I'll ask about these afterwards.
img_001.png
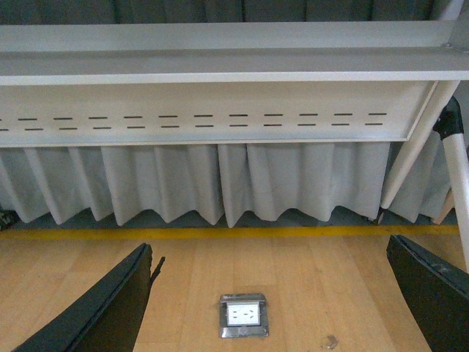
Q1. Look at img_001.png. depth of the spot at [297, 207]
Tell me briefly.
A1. Somewhere near 0.956 m.

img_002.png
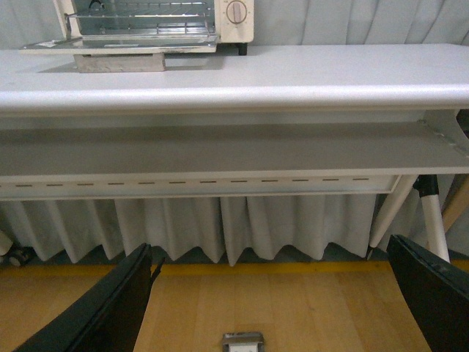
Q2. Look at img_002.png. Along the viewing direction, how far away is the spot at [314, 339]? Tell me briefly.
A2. Looks like 0.794 m.

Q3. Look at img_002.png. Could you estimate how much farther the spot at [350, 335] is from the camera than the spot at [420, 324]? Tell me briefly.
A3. Depth difference is 0.714 m.

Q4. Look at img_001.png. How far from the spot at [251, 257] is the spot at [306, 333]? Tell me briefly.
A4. About 0.265 m.

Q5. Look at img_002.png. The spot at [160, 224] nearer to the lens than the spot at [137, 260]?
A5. no

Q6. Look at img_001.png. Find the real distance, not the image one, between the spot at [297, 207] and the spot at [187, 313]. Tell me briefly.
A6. Estimated: 0.466 m.

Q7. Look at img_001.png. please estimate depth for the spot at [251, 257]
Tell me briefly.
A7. The camera is 0.877 m from the spot at [251, 257].

